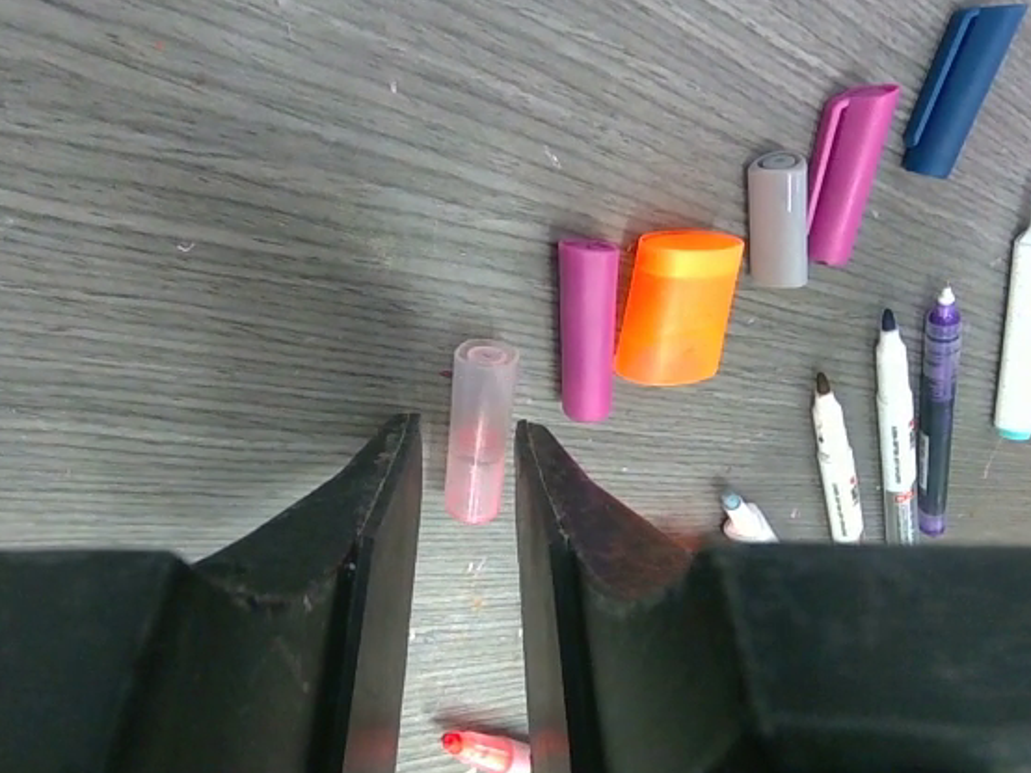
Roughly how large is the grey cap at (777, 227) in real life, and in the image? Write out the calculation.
Real size ~ 3.1 cm
Opposite edges: (777, 151), (777, 285)
Size in pixels = 285 - 151 = 134 px
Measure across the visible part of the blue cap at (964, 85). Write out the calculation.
Real size ~ 1.4 cm
Opposite edges: (929, 70), (985, 95)
Size in pixels = sqrt((985 - 929)**2 + (95 - 70)**2) = 61 px
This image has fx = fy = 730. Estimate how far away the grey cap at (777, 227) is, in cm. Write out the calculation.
Distance from the camera = focal length * real size / size in pixels = 730 * 3.1 / 134 = 16.9 cm
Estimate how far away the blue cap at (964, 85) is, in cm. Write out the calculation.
Distance from the camera = focal length * real size / size in pixels = 730 * 1.4 / 61 = 16.8 cm
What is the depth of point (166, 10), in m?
0.100
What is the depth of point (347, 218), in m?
0.125
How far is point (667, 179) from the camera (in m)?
0.155
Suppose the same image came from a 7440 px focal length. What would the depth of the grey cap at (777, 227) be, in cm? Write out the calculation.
Distance from the camera = focal length * real size / size in pixels = 7440 * 3.1 / 134 = 172.1 cm
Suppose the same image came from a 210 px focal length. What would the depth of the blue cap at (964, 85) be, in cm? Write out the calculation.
Distance from the camera = focal length * real size / size in pixels = 210 * 1.4 / 61 = 4.8 cm
